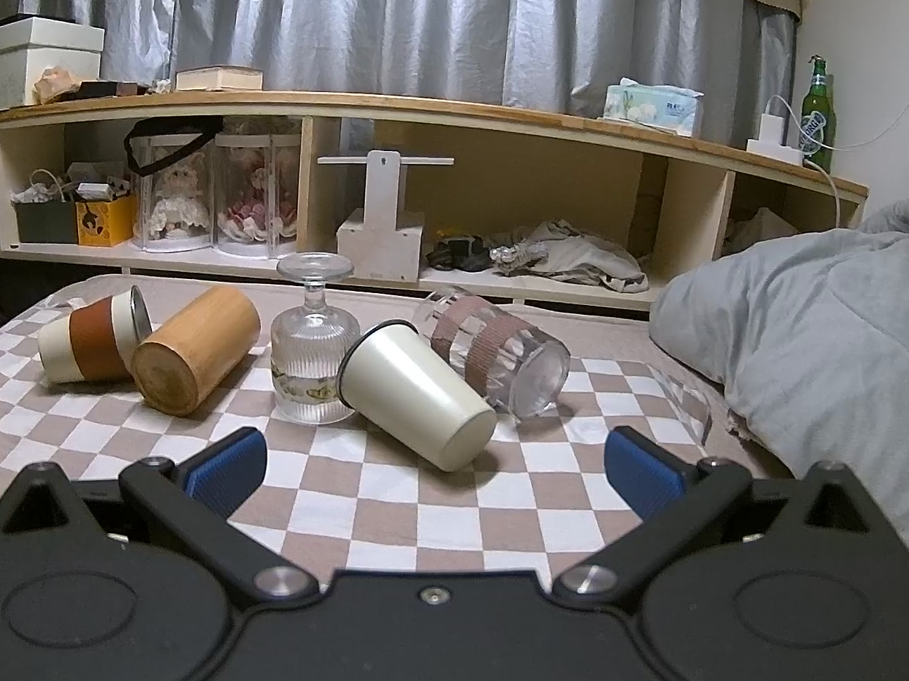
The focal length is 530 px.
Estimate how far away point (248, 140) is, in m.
0.80
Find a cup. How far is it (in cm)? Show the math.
Pixel: (391, 376)
Edges: (357, 341), (471, 460)
Apparent size = sqrt((471 - 357)**2 + (460 - 341)**2) = 165 px
Real size ~ 11.9 cm
Depth = focal length * real size / apparent size = 530 * 11.9 / 165 = 38.2 cm
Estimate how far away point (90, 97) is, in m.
0.72
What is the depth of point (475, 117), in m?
0.73
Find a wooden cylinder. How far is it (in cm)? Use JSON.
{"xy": [183, 360], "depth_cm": 35.7}
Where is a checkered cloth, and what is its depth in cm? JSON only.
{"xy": [344, 496], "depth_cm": 32.3}
